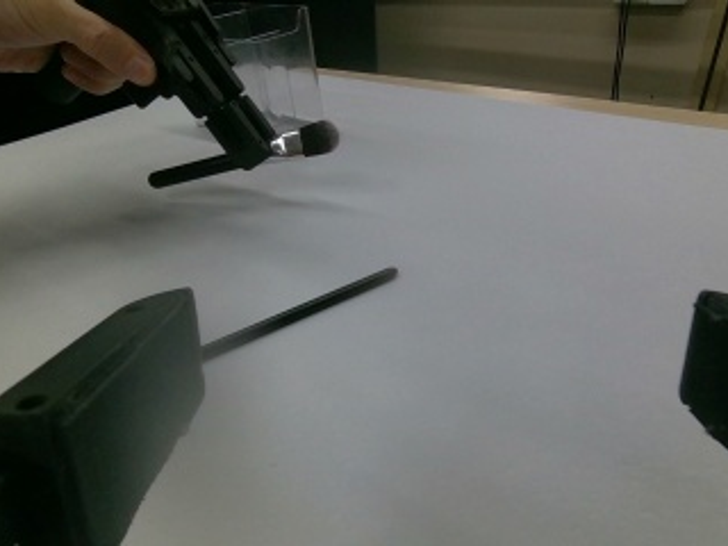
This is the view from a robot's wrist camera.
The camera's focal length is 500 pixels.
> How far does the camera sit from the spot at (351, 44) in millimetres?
1294 millimeters
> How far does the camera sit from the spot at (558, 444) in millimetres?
167 millimeters
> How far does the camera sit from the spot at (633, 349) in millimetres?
197 millimeters
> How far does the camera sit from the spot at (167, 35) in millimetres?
281 millimeters
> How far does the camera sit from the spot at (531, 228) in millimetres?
281 millimeters
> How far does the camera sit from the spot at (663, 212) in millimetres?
277 millimeters
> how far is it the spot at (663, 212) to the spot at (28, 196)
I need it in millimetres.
453 millimeters
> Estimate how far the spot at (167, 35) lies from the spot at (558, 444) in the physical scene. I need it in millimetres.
285 millimeters
